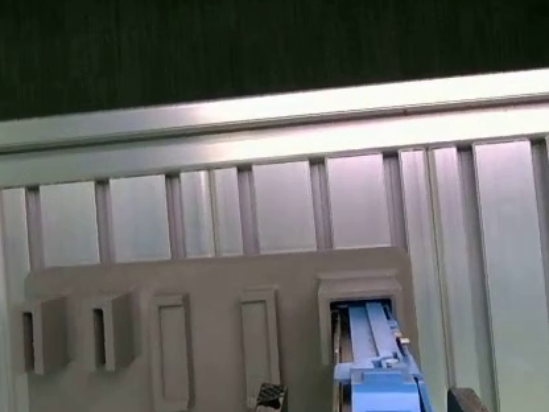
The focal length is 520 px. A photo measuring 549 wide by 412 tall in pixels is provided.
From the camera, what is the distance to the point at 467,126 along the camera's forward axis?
0.887ft

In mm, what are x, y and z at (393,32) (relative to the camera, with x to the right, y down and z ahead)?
(254, -370, 1076)

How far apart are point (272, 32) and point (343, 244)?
3.023ft

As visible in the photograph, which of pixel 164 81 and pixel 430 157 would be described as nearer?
pixel 430 157

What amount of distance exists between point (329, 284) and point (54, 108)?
108.7cm

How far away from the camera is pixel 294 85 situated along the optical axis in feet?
3.638

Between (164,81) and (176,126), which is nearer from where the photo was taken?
(176,126)

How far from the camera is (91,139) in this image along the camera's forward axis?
29.7cm

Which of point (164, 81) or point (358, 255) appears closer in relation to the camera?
point (358, 255)

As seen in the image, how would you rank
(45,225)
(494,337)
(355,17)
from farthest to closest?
(355,17), (45,225), (494,337)

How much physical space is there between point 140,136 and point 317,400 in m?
0.170

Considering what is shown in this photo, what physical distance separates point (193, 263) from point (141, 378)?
0.067m

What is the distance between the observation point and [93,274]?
0.961 feet

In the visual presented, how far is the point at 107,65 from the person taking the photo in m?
1.168

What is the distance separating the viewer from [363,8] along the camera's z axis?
108.3cm

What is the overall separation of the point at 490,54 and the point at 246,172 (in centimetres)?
94.5

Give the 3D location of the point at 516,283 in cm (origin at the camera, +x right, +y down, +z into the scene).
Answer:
(12.9, 4.2, 26.8)

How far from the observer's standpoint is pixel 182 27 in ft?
3.742

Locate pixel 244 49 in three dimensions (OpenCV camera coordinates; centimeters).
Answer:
(-6.3, -33.7, 112.1)

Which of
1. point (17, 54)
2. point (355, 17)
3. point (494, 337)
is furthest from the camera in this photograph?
point (17, 54)

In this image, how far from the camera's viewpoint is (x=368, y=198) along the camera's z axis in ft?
0.912

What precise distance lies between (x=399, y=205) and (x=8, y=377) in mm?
233

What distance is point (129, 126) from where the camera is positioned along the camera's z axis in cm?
29.4
